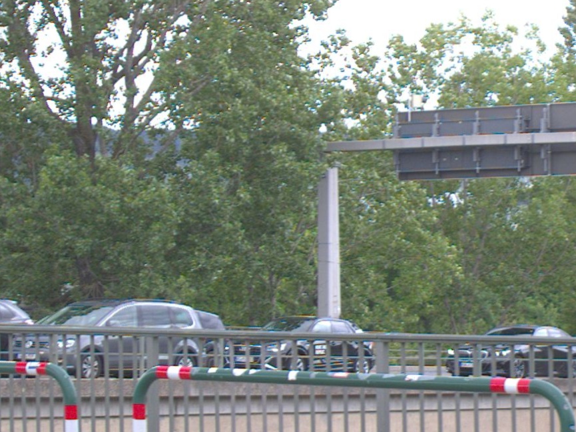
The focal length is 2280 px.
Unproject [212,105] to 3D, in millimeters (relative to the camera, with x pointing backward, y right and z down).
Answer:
(-65095, -2144, -3137)

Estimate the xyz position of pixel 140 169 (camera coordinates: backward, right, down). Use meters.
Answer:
(-61.31, -3.95, -1.24)

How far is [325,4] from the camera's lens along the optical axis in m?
64.3

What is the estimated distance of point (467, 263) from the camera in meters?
77.0

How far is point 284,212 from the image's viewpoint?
213ft

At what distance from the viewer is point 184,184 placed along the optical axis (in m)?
63.4

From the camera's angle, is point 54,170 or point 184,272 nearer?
point 184,272

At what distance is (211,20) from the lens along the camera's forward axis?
70.3m

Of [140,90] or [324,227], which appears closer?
[140,90]

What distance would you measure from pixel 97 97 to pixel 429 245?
1651 cm

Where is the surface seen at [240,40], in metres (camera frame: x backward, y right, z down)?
(-62.29, -1.28, -4.75)

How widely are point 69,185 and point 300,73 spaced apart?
10160mm

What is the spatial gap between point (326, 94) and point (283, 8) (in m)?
3.80

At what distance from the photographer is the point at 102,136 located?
227ft

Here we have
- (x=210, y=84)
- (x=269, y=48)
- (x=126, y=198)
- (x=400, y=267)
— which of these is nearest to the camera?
(x=126, y=198)

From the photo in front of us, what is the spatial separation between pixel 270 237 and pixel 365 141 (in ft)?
39.1

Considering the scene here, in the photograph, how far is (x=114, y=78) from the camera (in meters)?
63.2

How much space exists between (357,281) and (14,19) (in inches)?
520

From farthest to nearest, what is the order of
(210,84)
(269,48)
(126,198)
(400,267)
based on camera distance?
(400,267)
(210,84)
(269,48)
(126,198)

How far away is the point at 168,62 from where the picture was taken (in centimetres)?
6594

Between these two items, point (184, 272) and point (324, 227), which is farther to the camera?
point (324, 227)

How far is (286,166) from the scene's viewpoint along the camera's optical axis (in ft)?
212

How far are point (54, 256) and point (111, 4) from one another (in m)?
8.93
